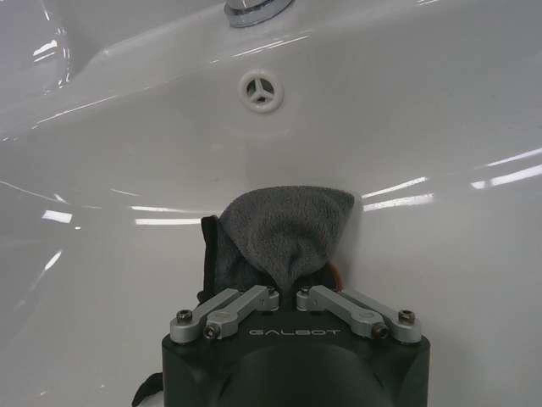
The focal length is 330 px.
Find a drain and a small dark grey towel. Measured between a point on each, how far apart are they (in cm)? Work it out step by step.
Drain: pixel (260, 89), depth: about 20.4 cm
Small dark grey towel: pixel (281, 232), depth: about 17.5 cm
Difference across the image: about 8.7 cm
Depth difference = 20.4 - 17.5 = 2.9 cm
Straight-line distance = sqrt(difference across the image^2 + depth difference^2) = sqrt(8.7^2 + 2.9^2) = 9.2 cm
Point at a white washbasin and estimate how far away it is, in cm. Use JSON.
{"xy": [409, 110], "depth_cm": 19.2}
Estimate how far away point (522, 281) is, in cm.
17.5
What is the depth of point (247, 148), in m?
0.230
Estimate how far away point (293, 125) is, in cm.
21.3
